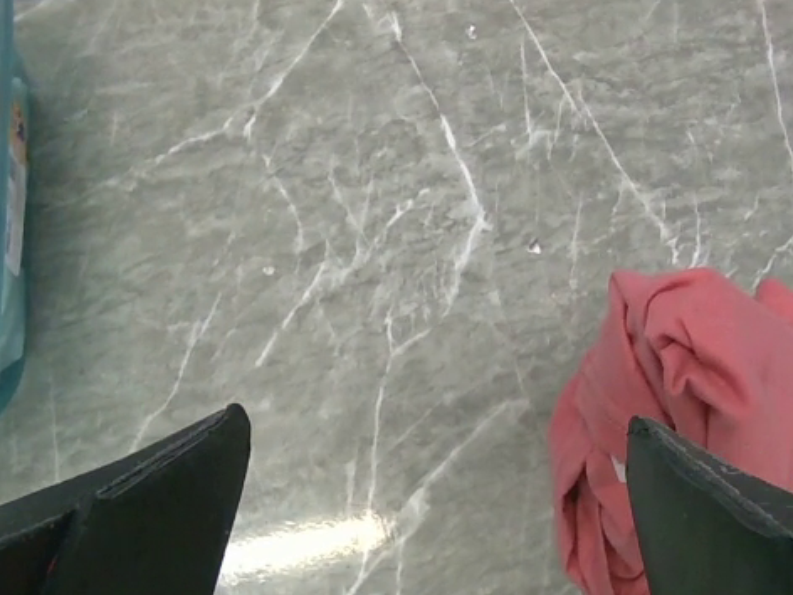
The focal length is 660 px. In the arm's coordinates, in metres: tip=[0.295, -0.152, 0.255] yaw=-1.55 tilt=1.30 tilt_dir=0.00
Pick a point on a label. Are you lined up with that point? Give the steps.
Label: pixel (17, 135)
Going straight down, the gripper lands at: (418, 556)
Error right in the picture ≈ -0.257 m
Error up in the picture ≈ 0.236 m
Picture right, in the arm's axes = (cos(yaw), sin(yaw)) = (cos(-1.55), sin(-1.55)) = (0.021, -1.000)
Picture up, in the arm's axes = (-sin(yaw), cos(yaw)) = (1.000, 0.021)
Move = error right × picture right + error up × picture up = -0.257 × (0.021, -1.000) + 0.236 × (1.000, 0.021) = (0.231, 0.262) m
Target = tip + move = (0.295, -0.152) + (0.231, 0.262) = (0.526, 0.110) m
Distance to move = √(0.231² + 0.262²) = 0.349 m
Lined up (within 0.02 m)? 0.349 ≥ 0.02, so no
